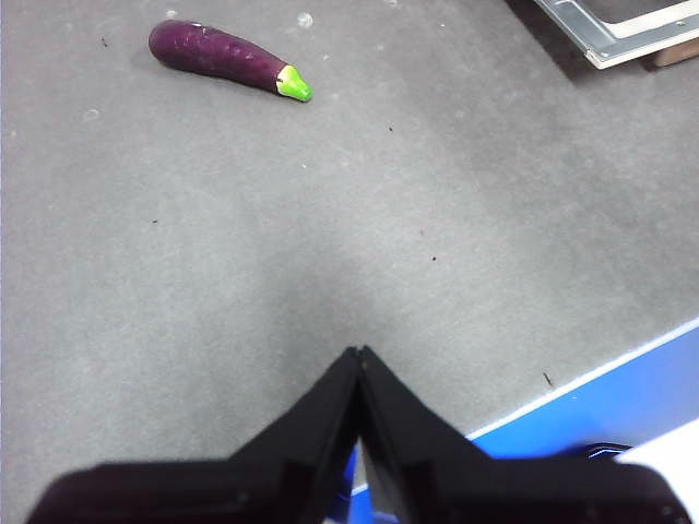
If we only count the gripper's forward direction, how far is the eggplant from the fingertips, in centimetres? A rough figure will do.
38
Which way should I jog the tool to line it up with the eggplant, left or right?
left
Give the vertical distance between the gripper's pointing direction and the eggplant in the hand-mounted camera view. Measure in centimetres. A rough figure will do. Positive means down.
-9
